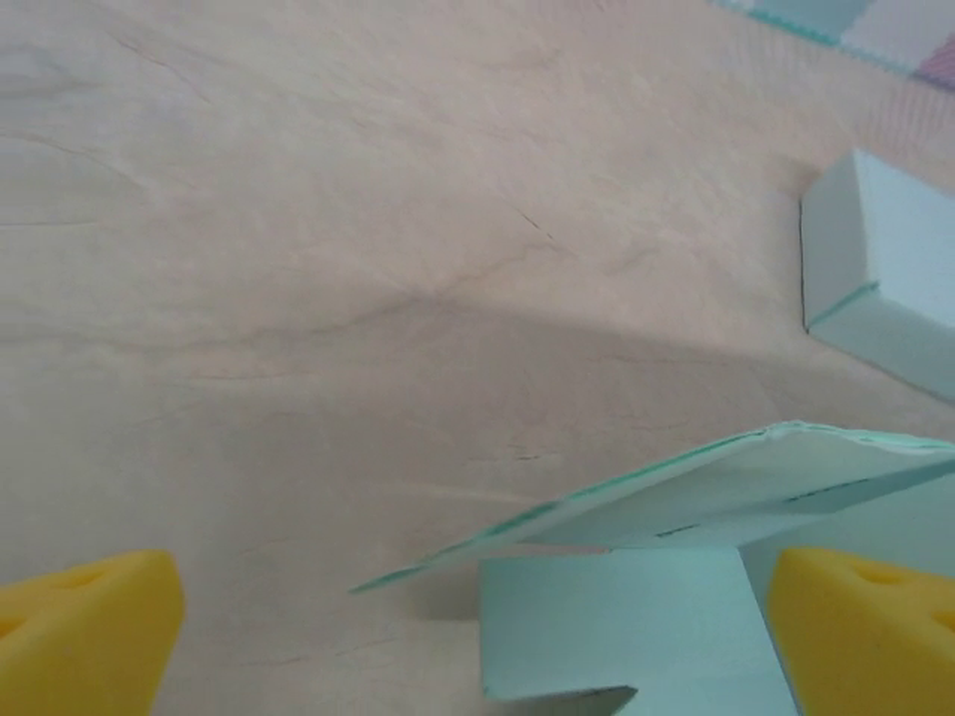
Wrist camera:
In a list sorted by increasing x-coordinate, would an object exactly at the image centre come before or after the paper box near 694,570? before
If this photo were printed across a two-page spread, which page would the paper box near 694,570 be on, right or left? right
